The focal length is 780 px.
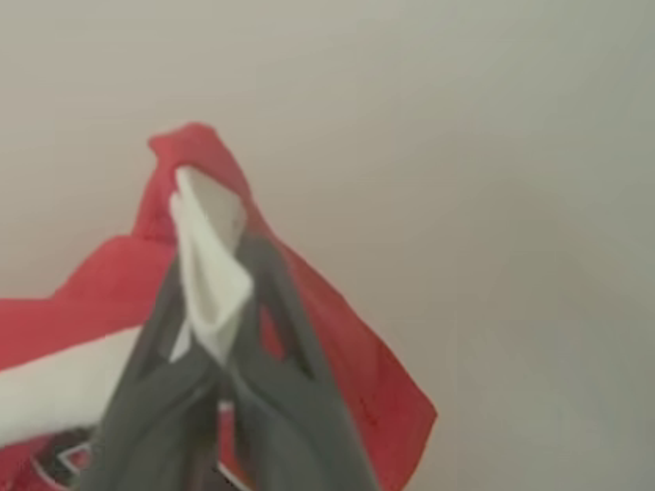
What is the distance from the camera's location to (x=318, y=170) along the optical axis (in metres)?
0.296

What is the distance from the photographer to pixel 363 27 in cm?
26.2

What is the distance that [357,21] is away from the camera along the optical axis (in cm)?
26.2

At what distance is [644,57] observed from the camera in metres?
0.231

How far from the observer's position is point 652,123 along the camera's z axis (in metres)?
0.245

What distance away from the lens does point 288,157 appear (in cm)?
29.4

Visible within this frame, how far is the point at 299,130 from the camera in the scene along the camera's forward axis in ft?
0.949

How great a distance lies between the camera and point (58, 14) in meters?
0.292

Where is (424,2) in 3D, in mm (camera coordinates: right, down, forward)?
(31, -78, 248)

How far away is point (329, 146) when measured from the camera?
11.42 inches
